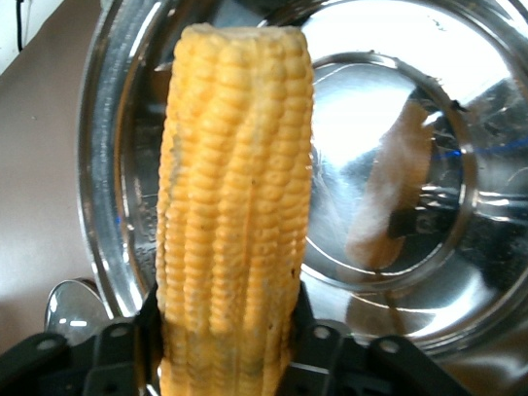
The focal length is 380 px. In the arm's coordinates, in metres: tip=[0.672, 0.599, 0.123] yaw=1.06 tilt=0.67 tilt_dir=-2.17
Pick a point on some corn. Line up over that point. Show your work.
Corn: pixel (233, 196)
Going straight down, the gripper lands at: (337, 246)
Gap right in the picture ~ 0.033 m (measured parallel to the ground, though from here the point appears left of the landing spot)
Gap up in the picture ~ 0.053 m
Picture right, in the arm's axes = (cos(yaw), sin(yaw)) = (cos(1.06), sin(1.06)) = (0.489, 0.872)
Picture up, in the arm's axes = (-sin(yaw), cos(yaw)) = (-0.872, 0.489)
Move = gap right * picture right + gap up * picture up = 0.033 * (0.489, 0.872) + 0.053 * (-0.872, 0.489) = (-0.030, 0.055) m
Target = tip + move = (0.672, 0.599) + (-0.030, 0.055) = (0.642, 0.654) m
Distance to move = sqrt((-0.030)**2 + 0.055**2) = 0.063 m
Lined up already (within 0.02 m)? 0.063 >= 0.02, so no
